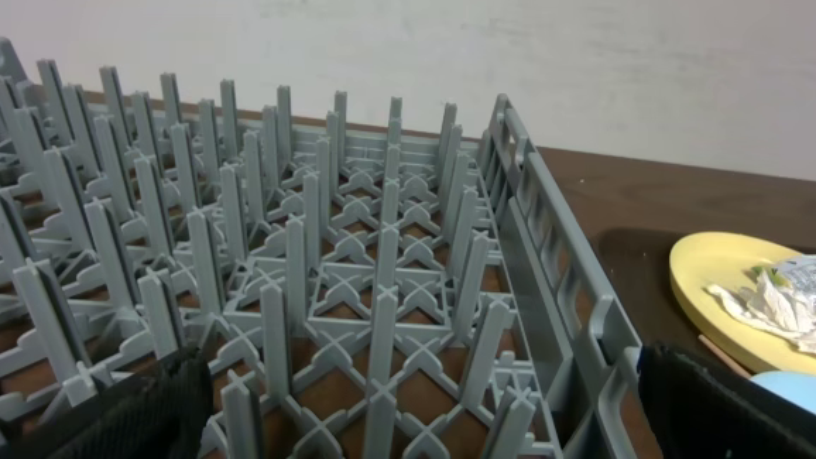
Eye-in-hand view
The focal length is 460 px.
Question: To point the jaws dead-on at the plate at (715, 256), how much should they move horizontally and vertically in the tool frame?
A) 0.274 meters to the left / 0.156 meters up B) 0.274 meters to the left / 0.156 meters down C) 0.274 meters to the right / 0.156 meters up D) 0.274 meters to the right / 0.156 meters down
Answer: D

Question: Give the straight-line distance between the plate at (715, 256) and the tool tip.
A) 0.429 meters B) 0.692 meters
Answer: A

